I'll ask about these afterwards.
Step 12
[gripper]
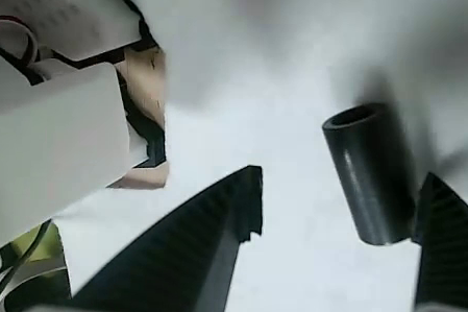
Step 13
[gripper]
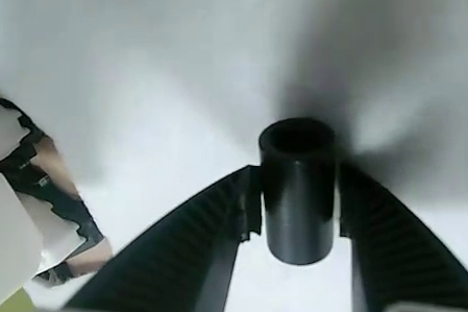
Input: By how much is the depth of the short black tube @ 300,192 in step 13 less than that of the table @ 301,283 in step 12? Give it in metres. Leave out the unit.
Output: 0.057
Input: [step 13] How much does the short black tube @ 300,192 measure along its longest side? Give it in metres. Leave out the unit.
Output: 0.042
